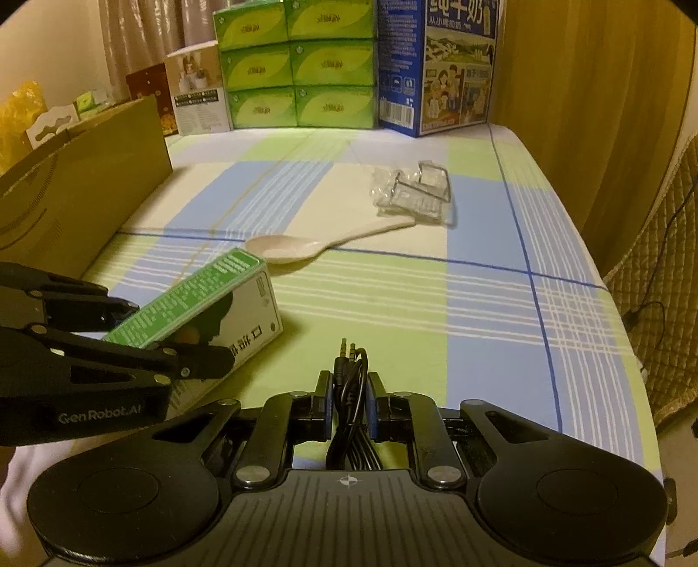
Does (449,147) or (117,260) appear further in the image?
(449,147)

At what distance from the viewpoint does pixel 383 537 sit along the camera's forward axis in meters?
0.04

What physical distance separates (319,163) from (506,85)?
417 millimetres

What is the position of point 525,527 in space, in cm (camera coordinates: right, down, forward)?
(3.0, 3.7, 3.8)

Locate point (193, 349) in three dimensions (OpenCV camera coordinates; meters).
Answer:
(-0.075, 0.023, 0.147)

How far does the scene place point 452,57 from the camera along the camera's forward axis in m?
0.38

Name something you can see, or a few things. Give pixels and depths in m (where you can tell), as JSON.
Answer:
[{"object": "cardboard box", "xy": [74, 210], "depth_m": 0.233}, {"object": "blue milk carton", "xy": [441, 66], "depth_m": 0.381}, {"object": "coiled black audio cable", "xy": [349, 393]}, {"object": "checked cloth", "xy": [436, 305], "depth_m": 0.224}]

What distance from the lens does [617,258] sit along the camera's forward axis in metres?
0.66

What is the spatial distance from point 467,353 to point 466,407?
0.394 ft

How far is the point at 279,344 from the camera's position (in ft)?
0.67

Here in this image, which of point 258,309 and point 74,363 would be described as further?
point 258,309

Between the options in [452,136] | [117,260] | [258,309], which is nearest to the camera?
[258,309]

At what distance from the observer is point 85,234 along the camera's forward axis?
0.26 metres

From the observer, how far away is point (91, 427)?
7.3cm

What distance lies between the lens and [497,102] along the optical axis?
492 mm

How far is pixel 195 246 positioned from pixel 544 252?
327 millimetres

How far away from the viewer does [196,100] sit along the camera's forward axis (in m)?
0.47

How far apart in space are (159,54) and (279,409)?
5.994ft
